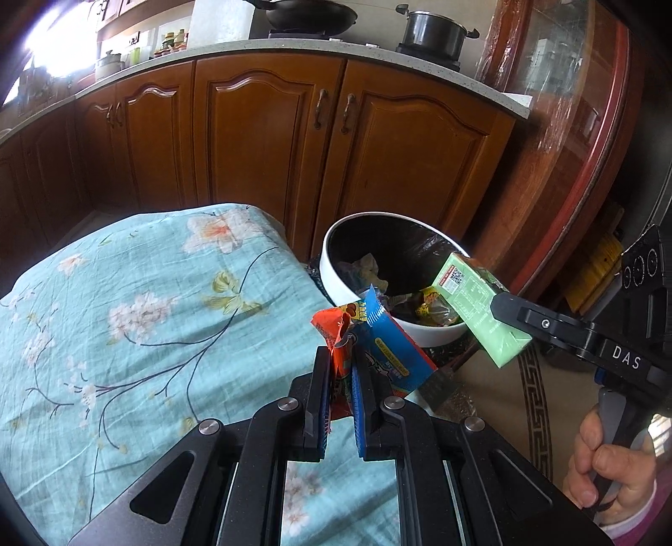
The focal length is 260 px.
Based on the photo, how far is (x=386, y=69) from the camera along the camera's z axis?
438mm

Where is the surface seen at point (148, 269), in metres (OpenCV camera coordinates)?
(-0.215, -0.021, 0.233)

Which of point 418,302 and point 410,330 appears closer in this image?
point 410,330

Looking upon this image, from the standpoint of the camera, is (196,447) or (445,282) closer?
(196,447)

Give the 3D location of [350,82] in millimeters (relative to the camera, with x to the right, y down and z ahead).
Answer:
(25, -495, 481)

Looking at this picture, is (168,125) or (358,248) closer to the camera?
(358,248)

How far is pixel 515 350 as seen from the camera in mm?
132

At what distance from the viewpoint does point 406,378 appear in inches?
4.68

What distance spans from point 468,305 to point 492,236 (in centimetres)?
65.0

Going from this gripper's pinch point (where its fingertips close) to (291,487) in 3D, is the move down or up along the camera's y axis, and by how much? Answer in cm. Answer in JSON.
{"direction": "down", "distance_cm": 9.7}

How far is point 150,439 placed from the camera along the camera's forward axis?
126mm

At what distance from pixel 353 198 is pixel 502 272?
18.73 inches

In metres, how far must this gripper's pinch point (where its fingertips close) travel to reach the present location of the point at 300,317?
0.103

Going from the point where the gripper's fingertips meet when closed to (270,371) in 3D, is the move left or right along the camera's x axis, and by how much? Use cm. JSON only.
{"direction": "left", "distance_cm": 5.2}

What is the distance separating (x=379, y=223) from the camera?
35.2 cm

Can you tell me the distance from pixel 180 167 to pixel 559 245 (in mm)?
1092

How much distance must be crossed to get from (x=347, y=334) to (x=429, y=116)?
0.626 meters

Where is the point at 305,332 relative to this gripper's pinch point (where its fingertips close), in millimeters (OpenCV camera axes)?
(-29, 3, 87)

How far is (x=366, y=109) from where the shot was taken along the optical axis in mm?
527

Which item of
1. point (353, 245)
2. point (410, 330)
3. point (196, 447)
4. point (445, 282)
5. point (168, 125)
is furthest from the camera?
point (168, 125)

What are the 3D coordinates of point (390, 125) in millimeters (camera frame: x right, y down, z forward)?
(126, -404, 545)

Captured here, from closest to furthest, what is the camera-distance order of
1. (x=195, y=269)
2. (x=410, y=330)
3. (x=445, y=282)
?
(x=445, y=282) < (x=410, y=330) < (x=195, y=269)

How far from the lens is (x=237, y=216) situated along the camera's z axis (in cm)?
31.8

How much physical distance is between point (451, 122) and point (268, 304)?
23.86 inches

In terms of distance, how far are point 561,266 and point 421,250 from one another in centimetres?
32.7

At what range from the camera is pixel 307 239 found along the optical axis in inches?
33.30

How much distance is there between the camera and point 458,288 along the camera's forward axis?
165 millimetres
